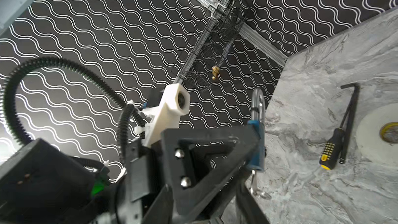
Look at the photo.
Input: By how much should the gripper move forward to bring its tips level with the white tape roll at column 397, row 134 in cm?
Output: 17.5 centimeters
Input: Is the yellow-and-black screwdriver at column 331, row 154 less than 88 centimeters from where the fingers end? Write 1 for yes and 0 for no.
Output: 1
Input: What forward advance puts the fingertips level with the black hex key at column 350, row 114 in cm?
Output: 26.3 centimeters
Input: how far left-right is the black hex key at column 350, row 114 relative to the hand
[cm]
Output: Right by 34.6 centimeters
